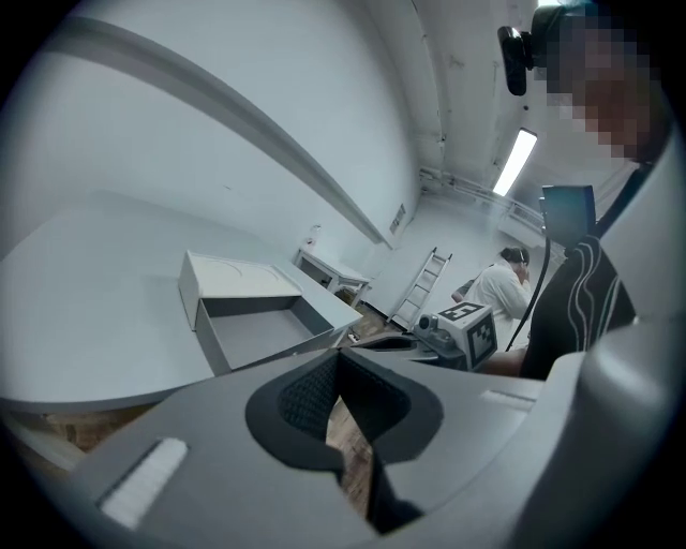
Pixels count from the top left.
As seen in the photo, which lies farther from the camera: the spot at 276,135 or the ladder located at 424,287?
Answer: Of the spot at 276,135 and the ladder located at 424,287, the one farther from the camera is the ladder located at 424,287.
How far from the camera would you say the spot at 360,205 is in m?
Answer: The spot at 360,205 sits 1.70 m from the camera.
Which would the camera see as farther away: the drawer located at 258,327 or the spot at 347,353?
Answer: Looking at the drawer located at 258,327 and the spot at 347,353, the one further back is the drawer located at 258,327.
For the spot at 473,269 and the spot at 474,328, how much farther from the camera is the first in m?
Answer: The offset in depth of the spot at 473,269 relative to the spot at 474,328 is 2.31 m.
